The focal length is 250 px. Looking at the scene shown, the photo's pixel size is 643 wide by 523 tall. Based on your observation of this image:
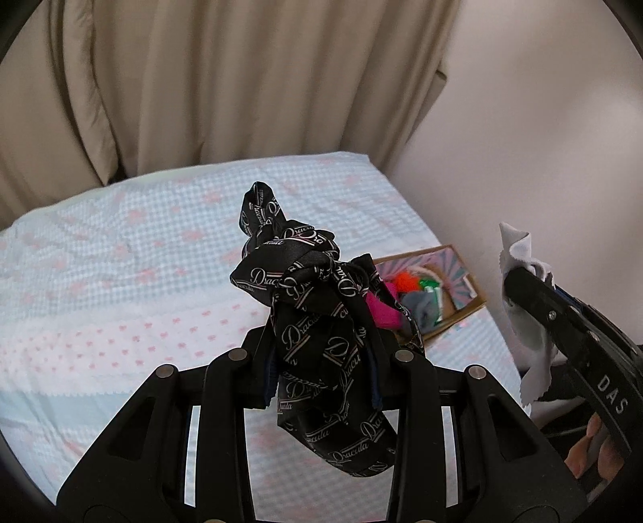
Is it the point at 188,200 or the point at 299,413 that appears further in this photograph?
the point at 188,200

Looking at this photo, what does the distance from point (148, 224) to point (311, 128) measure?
57.7 cm

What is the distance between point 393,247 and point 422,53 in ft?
2.167

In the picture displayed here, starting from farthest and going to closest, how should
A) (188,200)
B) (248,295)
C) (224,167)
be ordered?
1. (224,167)
2. (188,200)
3. (248,295)

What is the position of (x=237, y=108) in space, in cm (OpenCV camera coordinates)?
(-23.7, -40.1, 59.3)

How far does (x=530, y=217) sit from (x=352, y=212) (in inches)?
21.11

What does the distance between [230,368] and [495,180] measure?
79.6 cm

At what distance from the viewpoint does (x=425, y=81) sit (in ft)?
2.086

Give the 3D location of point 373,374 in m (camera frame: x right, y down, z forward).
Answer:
(0.017, 0.041, 0.072)

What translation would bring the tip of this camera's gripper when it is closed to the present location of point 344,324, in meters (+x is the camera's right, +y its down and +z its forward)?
(0.009, -0.007, -0.041)

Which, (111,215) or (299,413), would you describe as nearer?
(299,413)

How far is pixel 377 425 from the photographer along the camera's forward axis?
0.077 metres

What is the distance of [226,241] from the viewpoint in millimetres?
547

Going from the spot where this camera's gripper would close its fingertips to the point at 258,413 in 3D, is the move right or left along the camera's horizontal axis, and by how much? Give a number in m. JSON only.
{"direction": "left", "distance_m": 0.104}

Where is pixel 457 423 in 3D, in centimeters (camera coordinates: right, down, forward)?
(4.4, 5.6, 5.5)

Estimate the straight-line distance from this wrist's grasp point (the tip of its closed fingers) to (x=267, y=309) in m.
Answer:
0.363

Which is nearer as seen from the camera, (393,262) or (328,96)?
(393,262)

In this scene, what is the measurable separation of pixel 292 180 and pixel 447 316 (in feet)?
1.799

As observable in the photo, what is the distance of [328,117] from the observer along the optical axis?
73.6 centimetres

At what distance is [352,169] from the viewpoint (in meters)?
0.777

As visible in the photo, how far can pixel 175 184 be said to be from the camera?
55.5cm

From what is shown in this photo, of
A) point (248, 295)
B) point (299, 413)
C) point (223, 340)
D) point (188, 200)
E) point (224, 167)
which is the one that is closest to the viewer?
point (299, 413)

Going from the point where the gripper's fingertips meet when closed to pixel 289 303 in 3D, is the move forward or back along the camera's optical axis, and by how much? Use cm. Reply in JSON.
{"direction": "back", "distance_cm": 4.0}

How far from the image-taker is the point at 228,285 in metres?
0.483

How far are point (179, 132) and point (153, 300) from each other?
46.0 cm

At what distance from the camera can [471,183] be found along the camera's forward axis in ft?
2.190

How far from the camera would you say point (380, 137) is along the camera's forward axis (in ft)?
2.909
